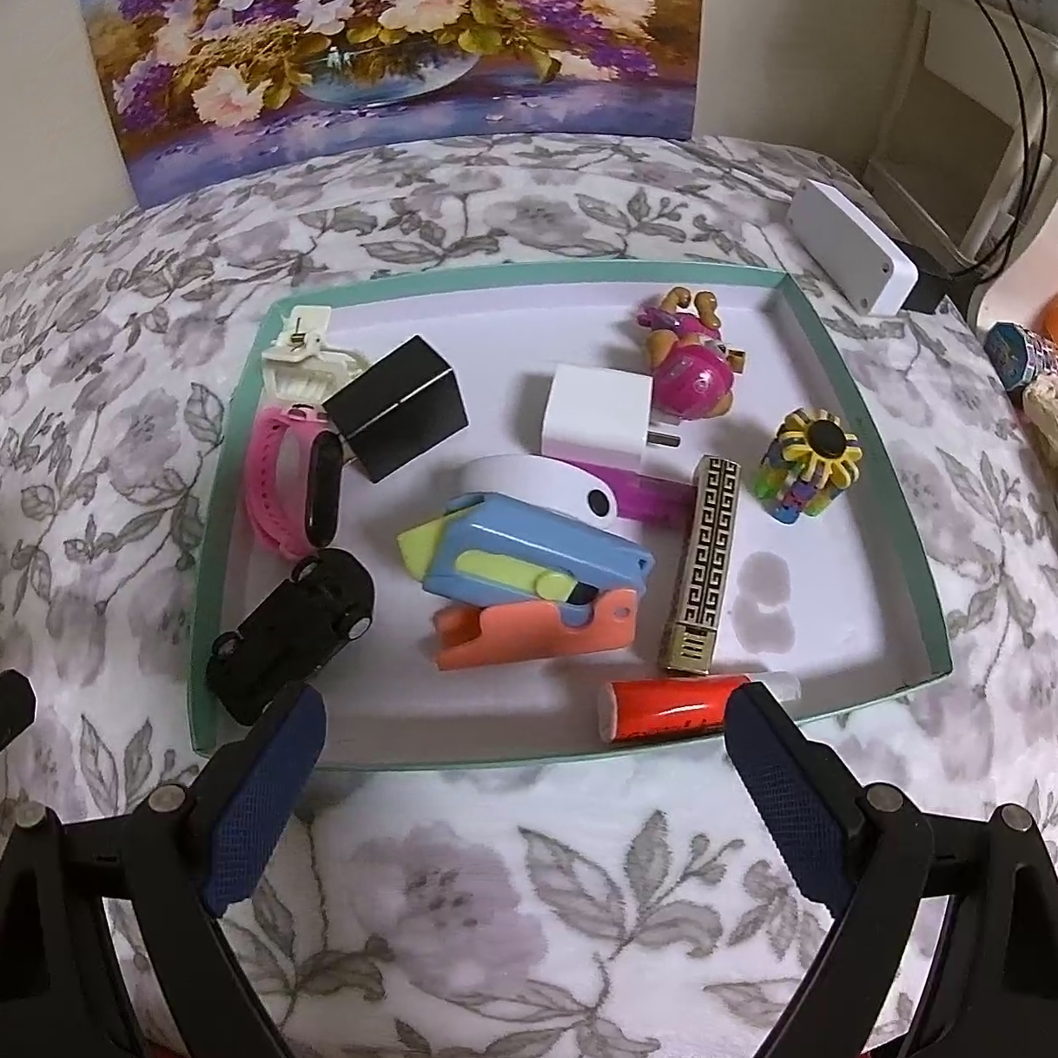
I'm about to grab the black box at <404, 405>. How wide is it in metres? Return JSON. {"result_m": 0.050}
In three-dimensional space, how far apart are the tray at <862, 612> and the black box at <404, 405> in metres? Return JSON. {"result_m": 0.212}
